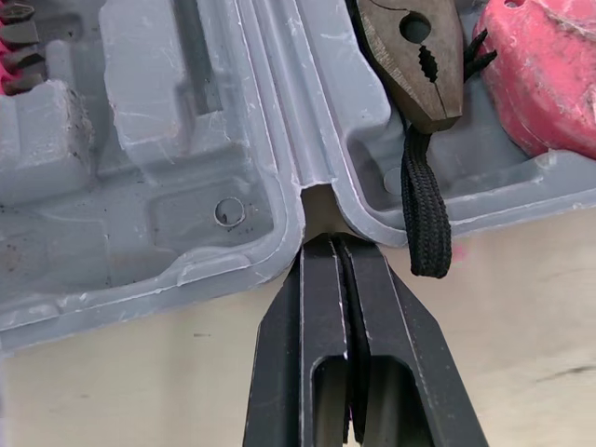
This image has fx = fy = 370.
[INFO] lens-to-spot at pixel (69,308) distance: 8 cm
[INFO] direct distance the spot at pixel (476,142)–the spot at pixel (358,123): 4 cm
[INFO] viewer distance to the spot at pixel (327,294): 7 cm
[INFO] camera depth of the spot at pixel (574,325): 11 cm
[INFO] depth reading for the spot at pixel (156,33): 10 cm
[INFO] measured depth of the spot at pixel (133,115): 10 cm
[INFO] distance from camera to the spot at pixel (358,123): 9 cm
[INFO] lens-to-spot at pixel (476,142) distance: 11 cm
